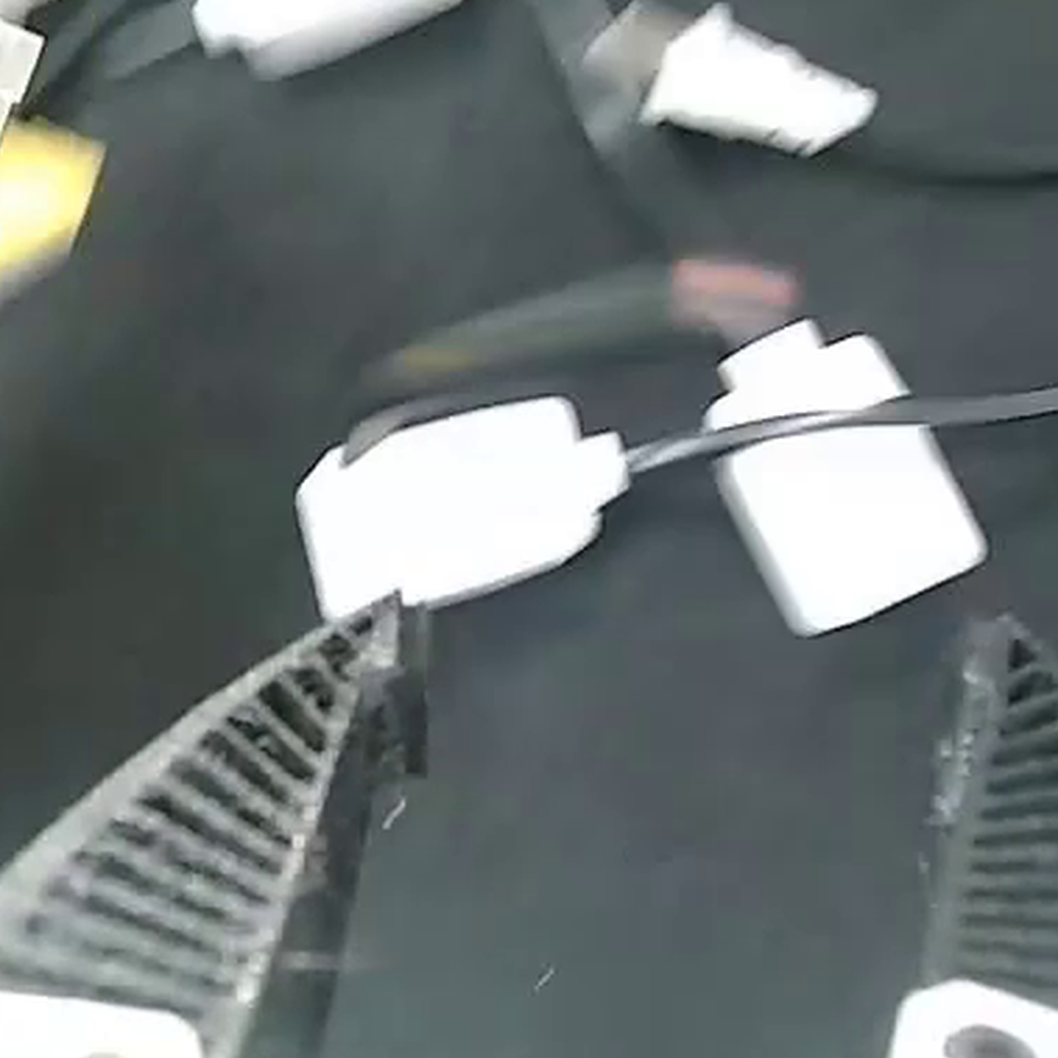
Edge to edge, the white plug near (478, 501) spans 1.3 inches.
In camera coordinates, the white plug near (478, 501) has a depth of 9.5 inches.
At full length, the white plug near (478, 501) measures close to 2.5 inches.
